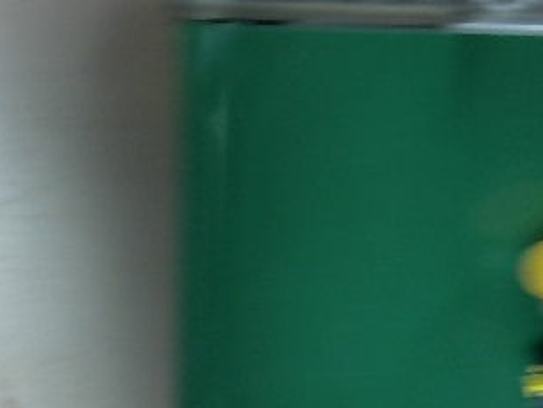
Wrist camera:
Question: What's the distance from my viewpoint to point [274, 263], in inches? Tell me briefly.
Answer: It's about 10.3 inches away.

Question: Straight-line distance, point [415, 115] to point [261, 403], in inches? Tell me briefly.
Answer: I get 4.2 inches.

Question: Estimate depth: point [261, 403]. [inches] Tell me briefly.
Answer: It's about 11.0 inches away.

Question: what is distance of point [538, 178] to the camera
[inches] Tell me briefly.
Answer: Estimated at 10.6 inches.

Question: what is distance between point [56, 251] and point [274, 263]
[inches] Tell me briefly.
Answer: Roughly 4.2 inches in a straight line.

